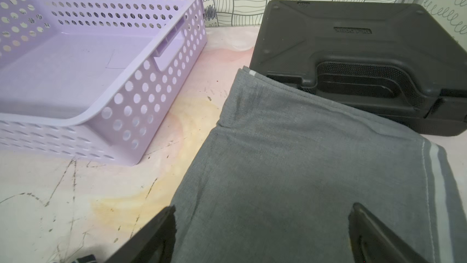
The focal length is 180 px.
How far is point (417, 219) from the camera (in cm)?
15.6
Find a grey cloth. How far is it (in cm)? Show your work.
Position in the image: (284, 161)
Endpoints: (186, 171), (451, 171)
Apparent size = 451 - 186 = 265 px
Actual size: about 25.8 cm
Distance from the camera = focal length * actual size / apparent size = 180 * 25.8 / 265 = 17.5 cm
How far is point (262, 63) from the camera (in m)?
0.203
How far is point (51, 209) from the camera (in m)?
0.170
